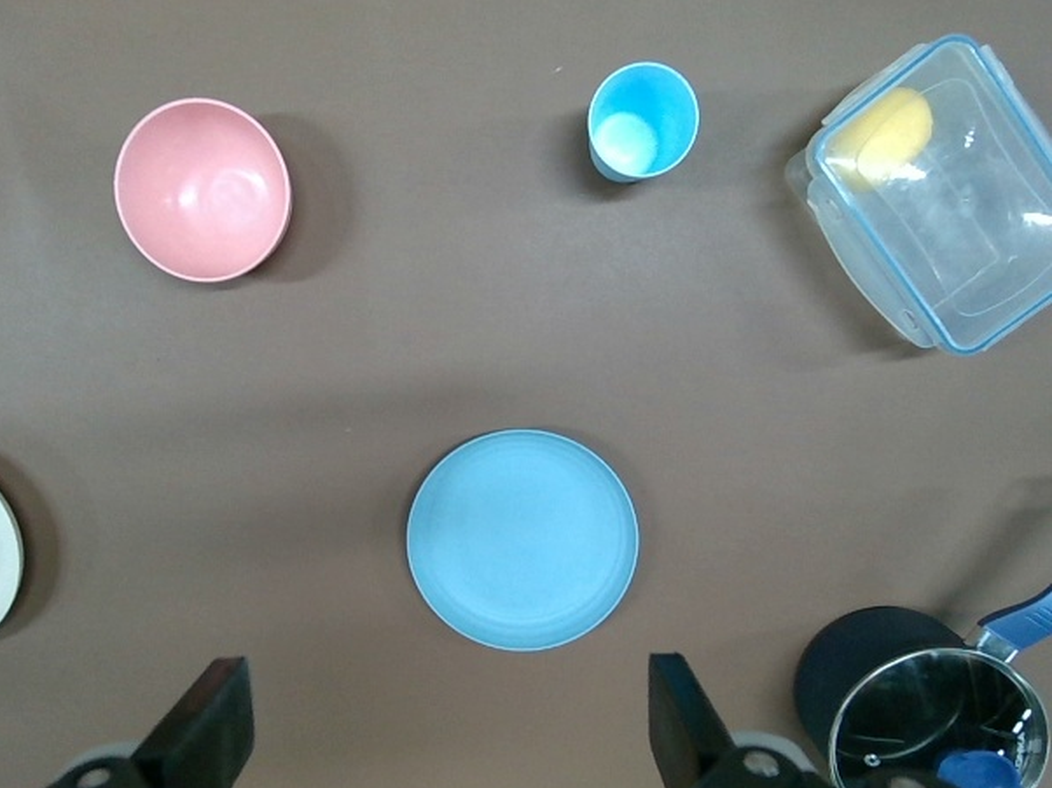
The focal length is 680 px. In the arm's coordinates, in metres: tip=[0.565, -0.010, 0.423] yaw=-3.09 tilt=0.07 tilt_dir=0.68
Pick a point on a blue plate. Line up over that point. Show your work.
Blue plate: pixel (521, 525)
Where the gripper would land: (506, 409)
Gap right in the image: about 0.013 m
Gap up in the image: about -0.104 m
Image right, in the arm's axes = (cos(yaw), sin(yaw)) = (cos(-3.09), sin(-3.09)) = (-0.999, -0.052)
Image up, in the arm's axes = (-sin(yaw), cos(yaw)) = (0.052, -0.999)
Move = gap right * image right + gap up * image up = 0.013 * (-0.999, -0.052) + (-0.104) * (0.052, -0.999) = (-0.018, 0.103) m
Goal = tip + move = (0.565, -0.010) + (-0.018, 0.103) = (0.547, 0.093) m
Distance to move = sqrt((-0.018)^2 + 0.103^2) = 0.105 m
Lined up before moving (within 0.02 m)? 0.105 >= 0.02, so no
